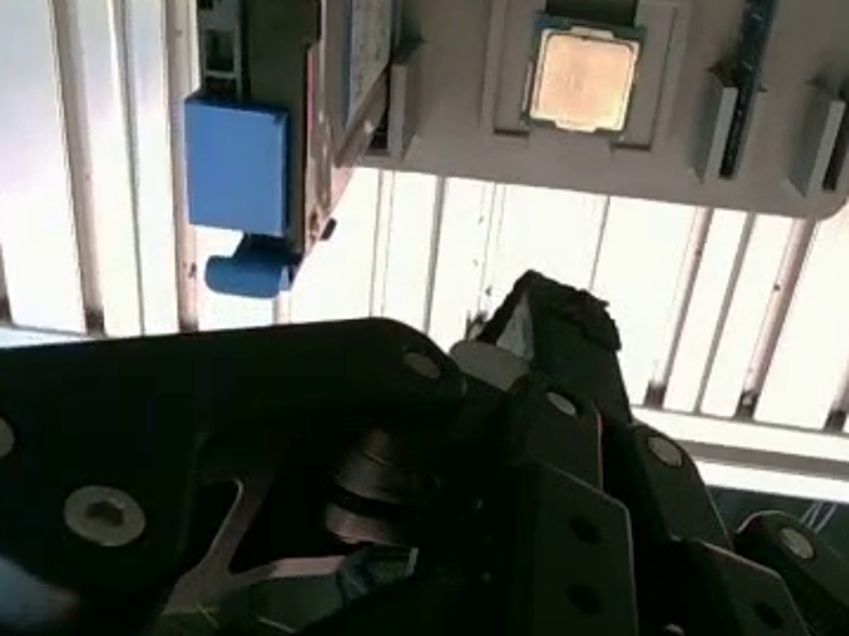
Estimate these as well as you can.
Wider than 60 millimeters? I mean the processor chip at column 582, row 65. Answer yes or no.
No.

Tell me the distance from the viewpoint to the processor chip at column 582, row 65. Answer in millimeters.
313 millimeters.

